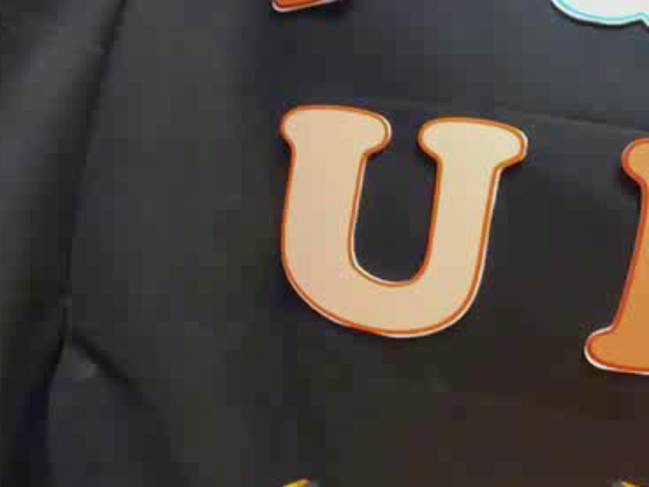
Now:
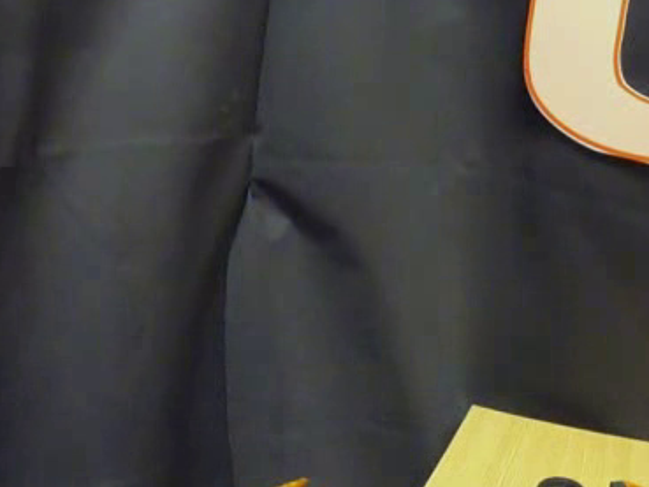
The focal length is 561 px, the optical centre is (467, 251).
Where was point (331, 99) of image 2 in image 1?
[125, 270]
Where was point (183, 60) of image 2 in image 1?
[11, 234]
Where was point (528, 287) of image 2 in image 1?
[290, 431]
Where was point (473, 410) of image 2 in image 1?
out of view
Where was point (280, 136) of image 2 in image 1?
[87, 298]
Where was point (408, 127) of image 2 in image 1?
[185, 295]
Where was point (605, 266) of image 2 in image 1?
[349, 415]
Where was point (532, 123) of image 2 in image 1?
[288, 294]
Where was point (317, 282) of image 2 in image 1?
[117, 419]
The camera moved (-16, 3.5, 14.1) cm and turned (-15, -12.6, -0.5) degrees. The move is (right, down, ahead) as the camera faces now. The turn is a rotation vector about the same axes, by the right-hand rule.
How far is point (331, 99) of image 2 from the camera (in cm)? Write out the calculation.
Match in image 1: (125, 270)
Lens distortion: too large to triangulate
Depth by eye ≈ 60.1 cm
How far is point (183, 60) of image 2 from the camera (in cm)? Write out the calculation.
Match in image 1: (11, 234)
Lens distortion: too large to triangulate
Depth by eye ≈ 47.9 cm
